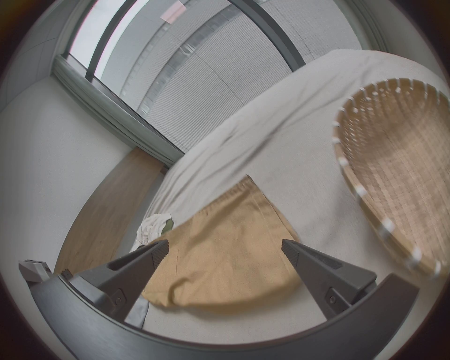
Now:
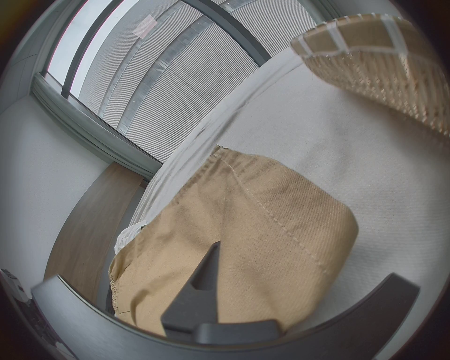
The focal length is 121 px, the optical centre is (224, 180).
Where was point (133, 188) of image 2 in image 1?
[153, 174]
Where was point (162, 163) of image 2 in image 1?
[183, 153]
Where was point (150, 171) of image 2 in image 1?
[170, 159]
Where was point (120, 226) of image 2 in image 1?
[139, 208]
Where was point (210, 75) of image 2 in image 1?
[240, 73]
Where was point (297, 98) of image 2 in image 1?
[324, 155]
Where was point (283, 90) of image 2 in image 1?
[315, 134]
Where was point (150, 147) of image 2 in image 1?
[173, 136]
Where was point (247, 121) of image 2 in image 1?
[276, 158]
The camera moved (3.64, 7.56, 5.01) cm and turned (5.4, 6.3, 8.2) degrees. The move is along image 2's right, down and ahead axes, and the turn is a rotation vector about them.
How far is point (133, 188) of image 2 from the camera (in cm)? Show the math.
Match in image 1: (153, 174)
Lens distortion: too large to triangulate
Depth by eye ~ 102.4 cm
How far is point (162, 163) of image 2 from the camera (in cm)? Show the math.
Match in image 1: (183, 153)
Lens distortion: too large to triangulate
Depth by eye ~ 119.1 cm
